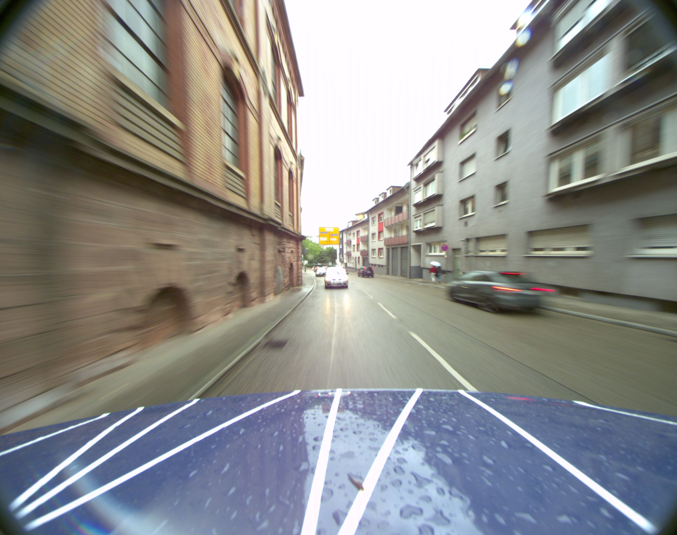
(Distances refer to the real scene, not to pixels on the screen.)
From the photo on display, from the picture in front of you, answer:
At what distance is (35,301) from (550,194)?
15.0 m

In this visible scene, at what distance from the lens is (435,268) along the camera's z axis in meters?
19.3

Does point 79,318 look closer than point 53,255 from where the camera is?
No

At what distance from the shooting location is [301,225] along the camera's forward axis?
712 inches

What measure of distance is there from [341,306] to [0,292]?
28.1ft

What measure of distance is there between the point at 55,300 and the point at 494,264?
16.6 m

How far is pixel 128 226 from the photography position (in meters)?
3.57

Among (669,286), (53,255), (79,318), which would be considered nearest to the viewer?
(53,255)

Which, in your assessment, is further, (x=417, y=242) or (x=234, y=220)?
(x=417, y=242)

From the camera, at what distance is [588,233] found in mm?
9009

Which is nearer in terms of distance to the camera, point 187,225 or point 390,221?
point 187,225

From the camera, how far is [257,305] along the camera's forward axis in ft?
29.7

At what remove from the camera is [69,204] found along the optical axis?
110 inches

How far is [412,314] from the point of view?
316 inches

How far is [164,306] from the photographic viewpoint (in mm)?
4684

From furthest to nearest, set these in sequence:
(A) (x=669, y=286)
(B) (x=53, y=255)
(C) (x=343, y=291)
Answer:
(C) (x=343, y=291) > (A) (x=669, y=286) > (B) (x=53, y=255)

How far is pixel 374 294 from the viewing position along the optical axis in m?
13.3

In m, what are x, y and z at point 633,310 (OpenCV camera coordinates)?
(9.26, 1.26, 7.49)

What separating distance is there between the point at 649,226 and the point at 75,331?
44.2 feet

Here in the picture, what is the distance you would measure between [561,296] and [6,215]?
31.9ft

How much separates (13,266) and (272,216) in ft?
29.5

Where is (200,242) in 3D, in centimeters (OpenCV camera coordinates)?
(-314, -62, 534)

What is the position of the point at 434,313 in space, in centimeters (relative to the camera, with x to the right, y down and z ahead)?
(323, 148, 810)
